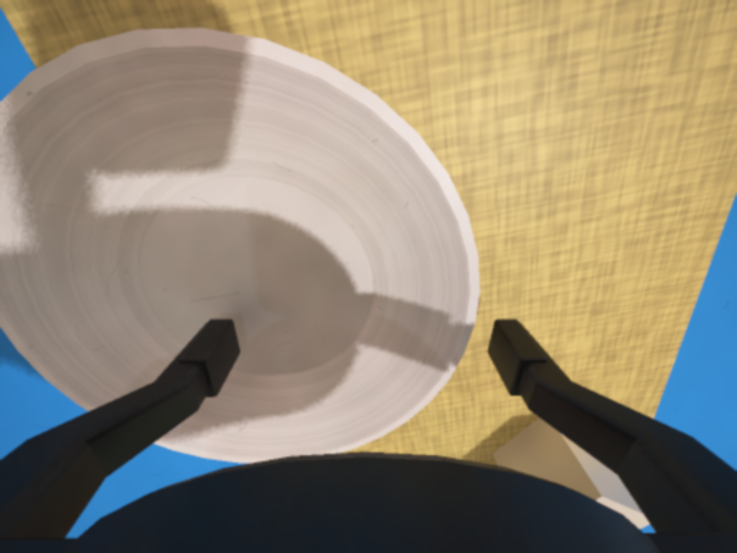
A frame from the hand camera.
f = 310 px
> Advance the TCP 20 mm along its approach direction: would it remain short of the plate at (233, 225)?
no
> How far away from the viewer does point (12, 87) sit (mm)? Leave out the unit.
86
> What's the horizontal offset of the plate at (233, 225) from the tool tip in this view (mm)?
left 42
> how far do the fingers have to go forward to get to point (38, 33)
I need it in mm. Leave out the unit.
12
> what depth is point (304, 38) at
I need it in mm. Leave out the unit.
82
